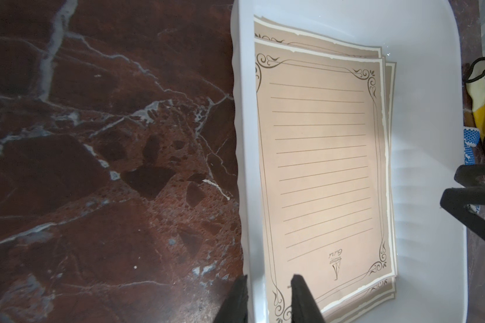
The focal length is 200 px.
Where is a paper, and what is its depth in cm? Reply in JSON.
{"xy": [320, 93], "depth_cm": 20.7}
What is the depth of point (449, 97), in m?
0.216
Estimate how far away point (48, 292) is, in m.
0.119
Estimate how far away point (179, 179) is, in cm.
15.1
